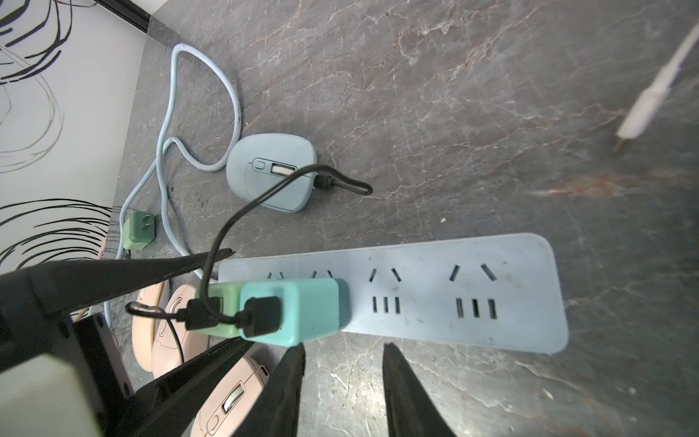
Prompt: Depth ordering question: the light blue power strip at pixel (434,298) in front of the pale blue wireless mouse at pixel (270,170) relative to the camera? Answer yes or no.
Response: Yes

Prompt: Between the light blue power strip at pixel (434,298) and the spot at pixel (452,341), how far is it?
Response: 0.018 meters

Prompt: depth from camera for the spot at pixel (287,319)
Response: 0.106 meters

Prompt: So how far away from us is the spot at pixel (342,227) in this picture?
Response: 0.185 meters

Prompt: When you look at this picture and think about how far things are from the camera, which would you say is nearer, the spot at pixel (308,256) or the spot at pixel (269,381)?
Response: The spot at pixel (269,381)

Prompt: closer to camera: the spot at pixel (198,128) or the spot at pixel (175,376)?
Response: The spot at pixel (175,376)

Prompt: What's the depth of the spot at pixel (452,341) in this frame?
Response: 0.112 meters

